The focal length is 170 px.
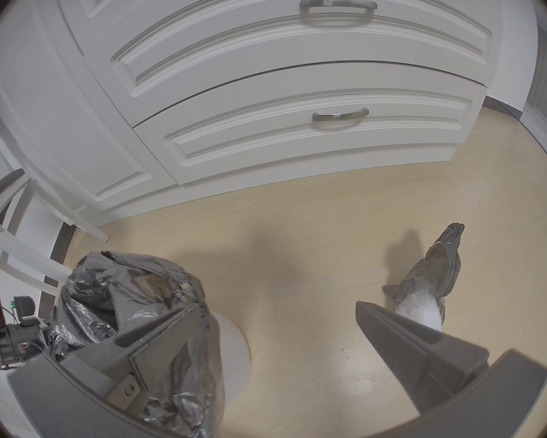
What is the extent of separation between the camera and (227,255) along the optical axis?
366mm

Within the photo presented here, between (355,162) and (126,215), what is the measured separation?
2.533 ft

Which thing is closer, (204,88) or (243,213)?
(204,88)

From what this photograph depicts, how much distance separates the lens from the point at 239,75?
0.21m

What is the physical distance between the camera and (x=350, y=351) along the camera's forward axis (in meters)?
0.22

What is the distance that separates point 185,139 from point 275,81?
0.21 meters

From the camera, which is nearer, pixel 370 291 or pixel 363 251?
pixel 370 291

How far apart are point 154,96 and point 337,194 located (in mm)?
423

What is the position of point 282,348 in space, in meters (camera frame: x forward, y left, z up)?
(0.248, -0.016, -0.223)

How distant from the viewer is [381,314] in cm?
6.9

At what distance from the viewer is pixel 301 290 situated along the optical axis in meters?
0.30

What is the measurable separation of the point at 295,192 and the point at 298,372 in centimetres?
37.5

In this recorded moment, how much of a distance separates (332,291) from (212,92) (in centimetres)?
39.9

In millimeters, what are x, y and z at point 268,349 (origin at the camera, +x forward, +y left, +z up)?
(252, 10, -229)

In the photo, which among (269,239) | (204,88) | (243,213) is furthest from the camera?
(243,213)

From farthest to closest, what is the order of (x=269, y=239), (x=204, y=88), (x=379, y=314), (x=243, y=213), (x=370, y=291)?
(x=243, y=213), (x=269, y=239), (x=370, y=291), (x=204, y=88), (x=379, y=314)

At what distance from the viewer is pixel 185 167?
0.36 meters

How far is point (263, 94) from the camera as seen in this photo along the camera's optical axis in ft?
0.79

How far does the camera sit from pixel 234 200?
0.44 metres

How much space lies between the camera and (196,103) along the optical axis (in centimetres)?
24.2

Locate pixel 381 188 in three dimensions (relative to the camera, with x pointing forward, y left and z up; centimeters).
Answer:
(36.6, -26.3, 7.4)

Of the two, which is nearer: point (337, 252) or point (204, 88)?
point (204, 88)

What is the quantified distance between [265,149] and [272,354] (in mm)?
391
